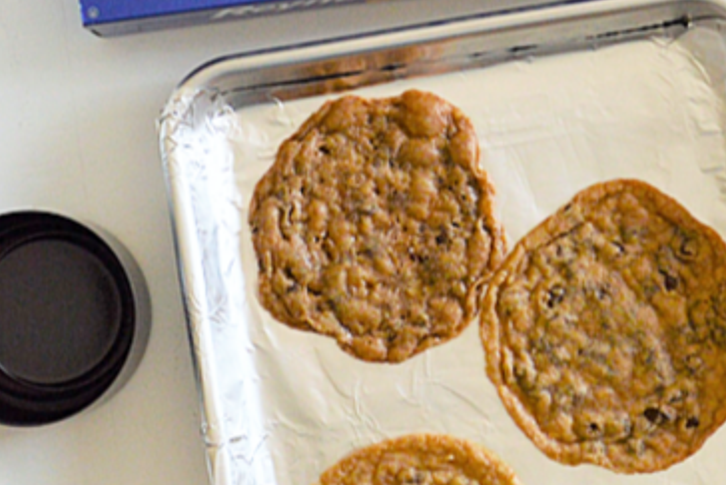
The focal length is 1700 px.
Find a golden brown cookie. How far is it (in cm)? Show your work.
Pixel: (617, 330)
Edge pixels: (615, 470), (621, 180)
Size in pixels = √((621 - 615)² + (470 - 180)²) = 290 px
Physical size ≈ 11.6 cm
Distance = focal length × physical size / size in pixels = 1700 × 11.6 / 290 = 68.0 cm
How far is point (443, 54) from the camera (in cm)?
68.5
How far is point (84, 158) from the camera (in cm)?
70.4
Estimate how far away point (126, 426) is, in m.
0.697
